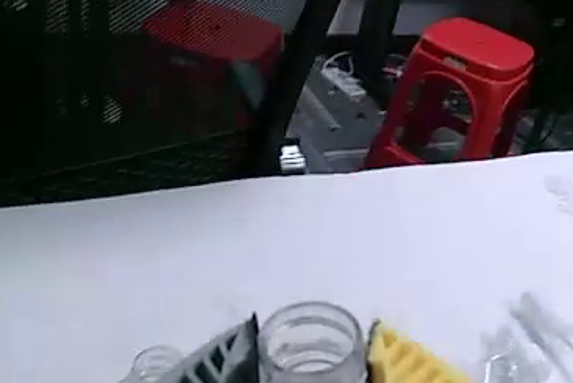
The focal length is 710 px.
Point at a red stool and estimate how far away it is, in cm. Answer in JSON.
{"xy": [464, 55], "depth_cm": 172.0}
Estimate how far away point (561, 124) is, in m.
2.39
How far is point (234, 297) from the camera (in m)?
0.41
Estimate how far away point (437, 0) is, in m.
2.37
